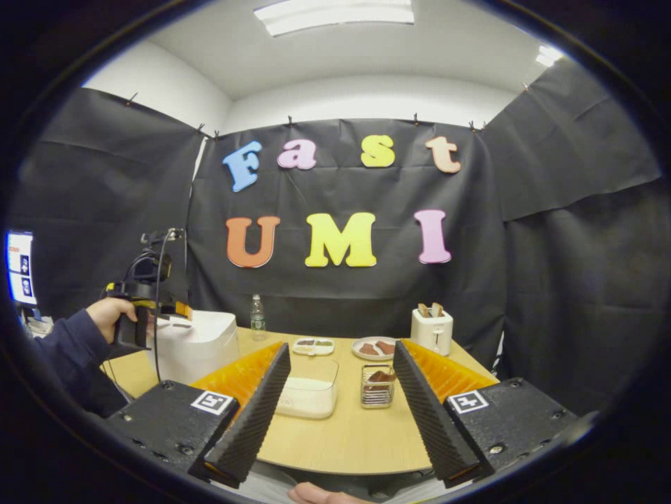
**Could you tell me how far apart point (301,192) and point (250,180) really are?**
approximately 32.9 cm

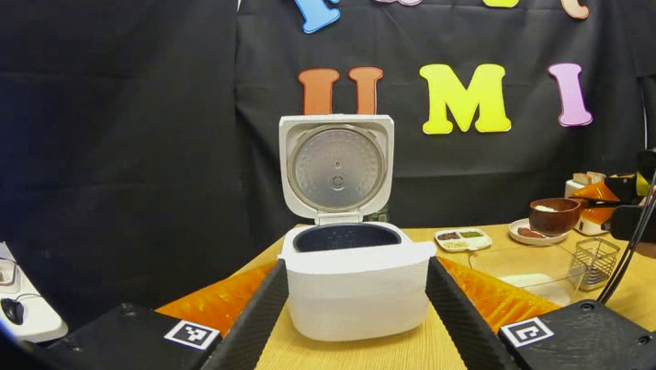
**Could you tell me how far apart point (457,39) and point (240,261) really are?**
approximately 126.3 cm

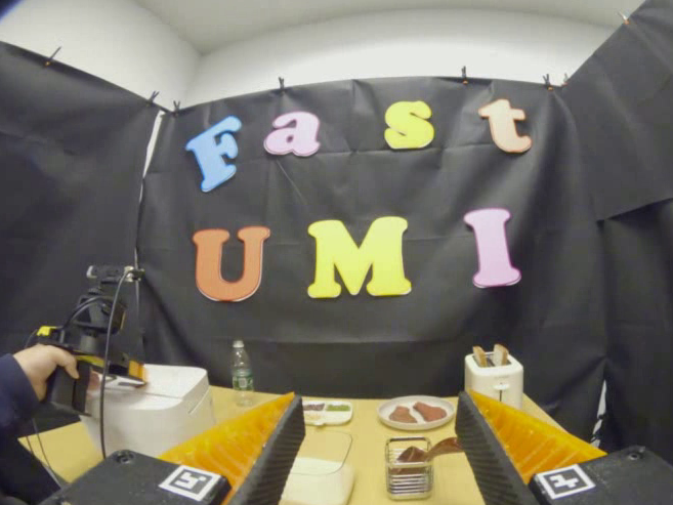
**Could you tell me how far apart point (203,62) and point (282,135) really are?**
approximately 130.2 cm

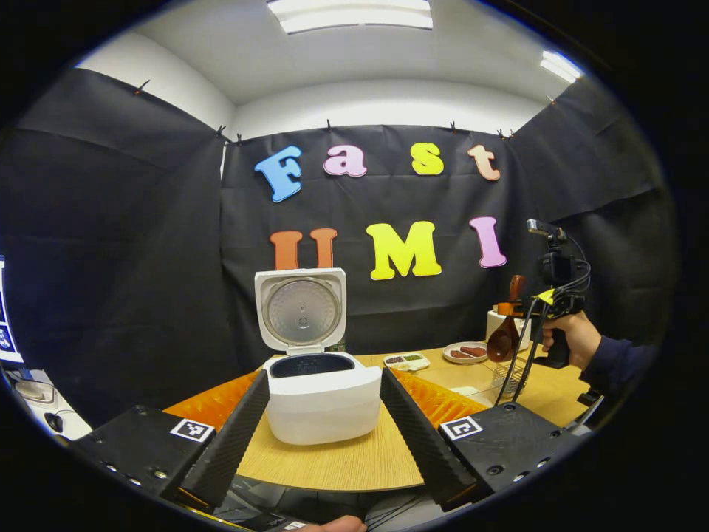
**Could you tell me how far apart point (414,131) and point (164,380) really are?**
approximately 183.7 cm

